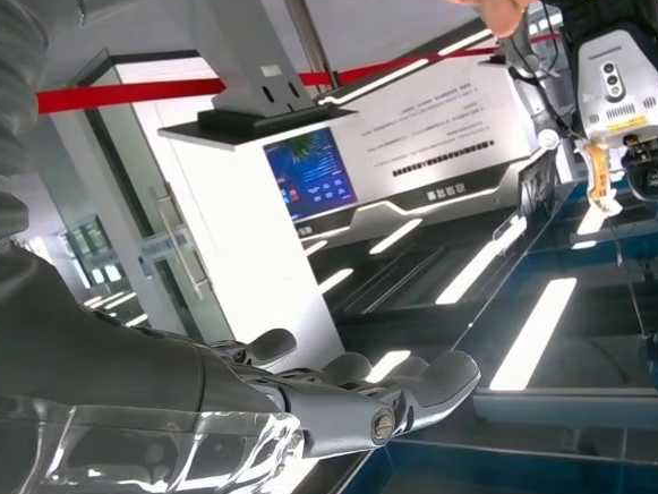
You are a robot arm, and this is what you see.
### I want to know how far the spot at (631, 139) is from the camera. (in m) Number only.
1.65

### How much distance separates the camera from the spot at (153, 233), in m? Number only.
3.83

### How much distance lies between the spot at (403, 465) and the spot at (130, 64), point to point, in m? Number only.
3.04

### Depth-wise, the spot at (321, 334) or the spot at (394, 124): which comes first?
spot at (321, 334)

